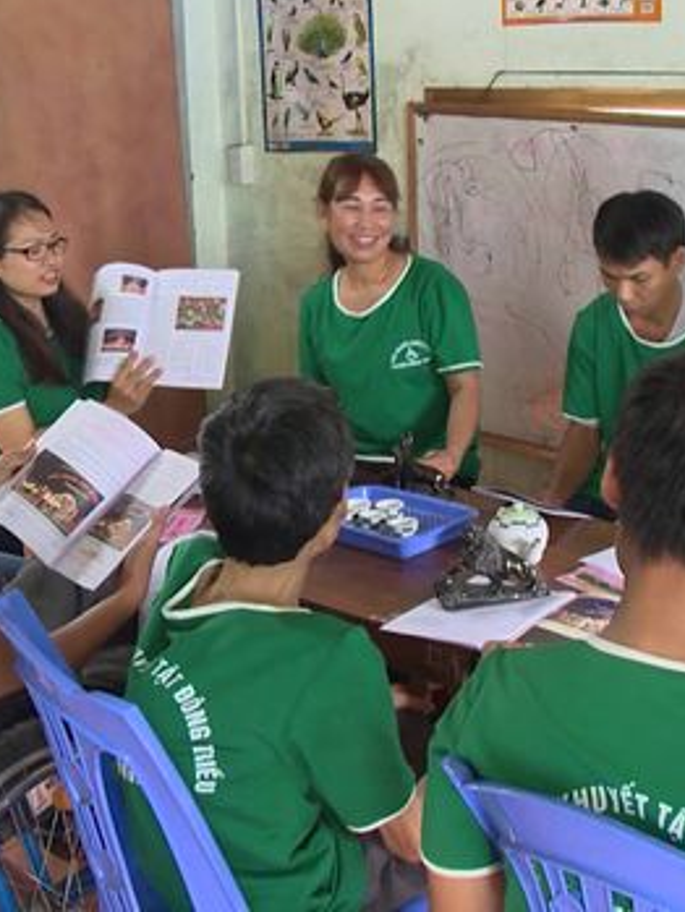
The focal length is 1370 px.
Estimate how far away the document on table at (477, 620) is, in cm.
194.5
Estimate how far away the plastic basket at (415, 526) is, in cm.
230.3
